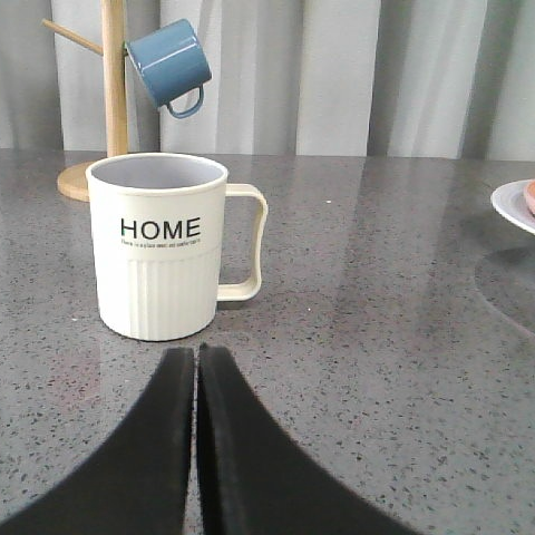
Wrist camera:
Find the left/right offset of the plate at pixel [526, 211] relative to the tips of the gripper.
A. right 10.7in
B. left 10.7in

A. right 10.7in

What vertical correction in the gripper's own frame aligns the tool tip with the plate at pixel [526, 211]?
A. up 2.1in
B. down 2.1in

B. down 2.1in

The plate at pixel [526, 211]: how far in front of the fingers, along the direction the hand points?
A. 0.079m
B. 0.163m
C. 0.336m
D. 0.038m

C. 0.336m

